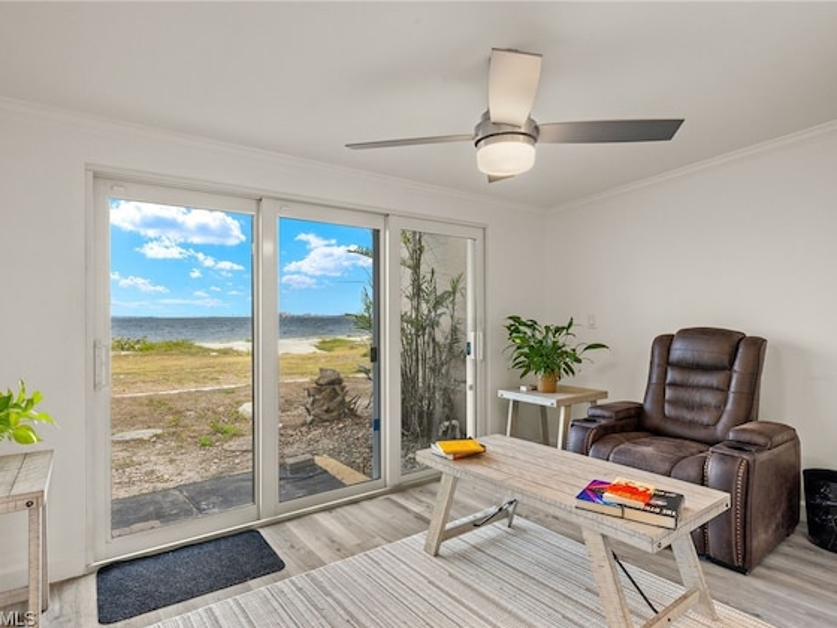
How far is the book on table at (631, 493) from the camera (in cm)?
183.2
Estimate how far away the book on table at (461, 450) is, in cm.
253.7
